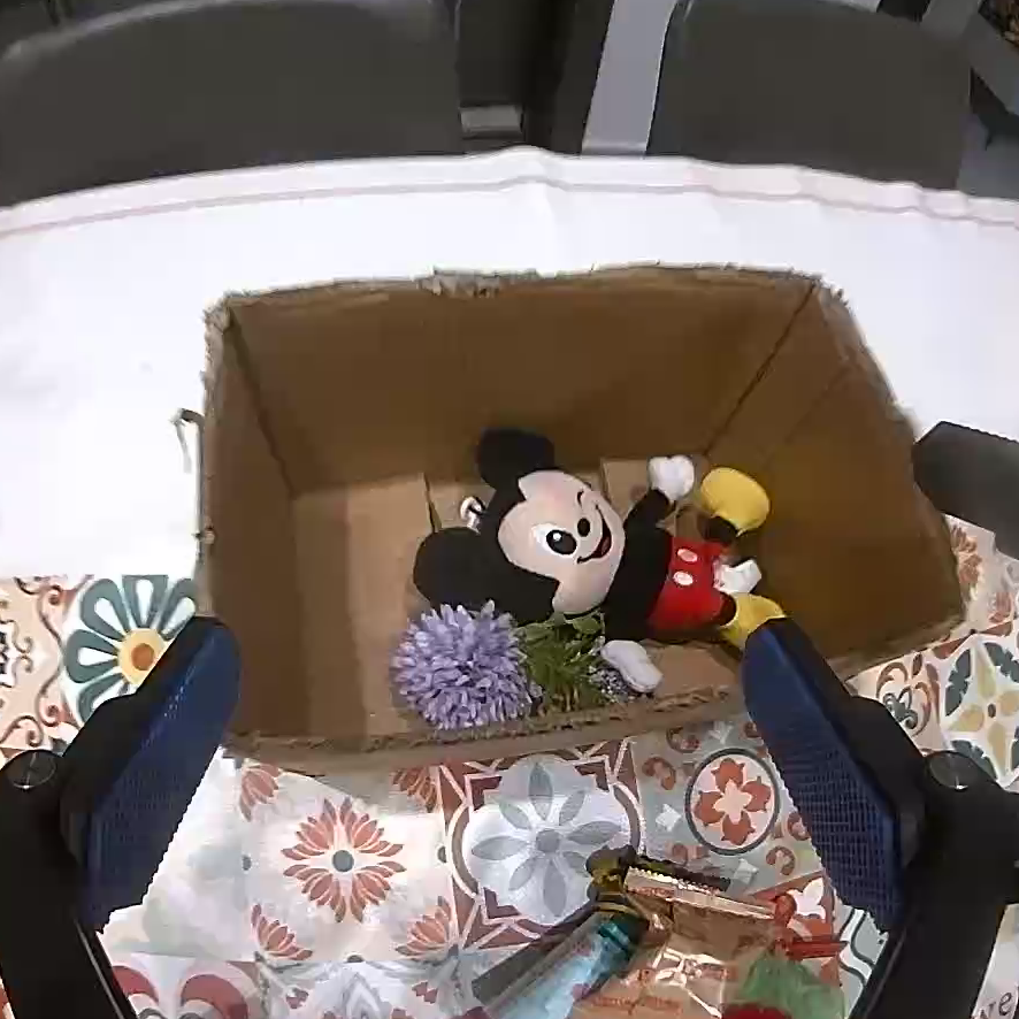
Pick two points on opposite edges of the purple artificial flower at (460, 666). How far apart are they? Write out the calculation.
Actual size ≈ 5.1 cm
Endpoints: (393, 684), (518, 652)
Size in the image = √((518 - 393)² + (684 - 652)²) = 129 px
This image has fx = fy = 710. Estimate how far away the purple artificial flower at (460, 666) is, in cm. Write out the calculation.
Distance from the camera = focal length · actual size / size in the image = 710 · 5.1 / 129 = 28.1 cm
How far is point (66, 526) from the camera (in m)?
0.328
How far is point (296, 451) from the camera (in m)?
0.308
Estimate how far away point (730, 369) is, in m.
0.300
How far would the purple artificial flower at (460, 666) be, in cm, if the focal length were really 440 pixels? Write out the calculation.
Distance from the camera = focal length · actual size / size in the image = 440 · 5.1 / 129 = 17.4 cm
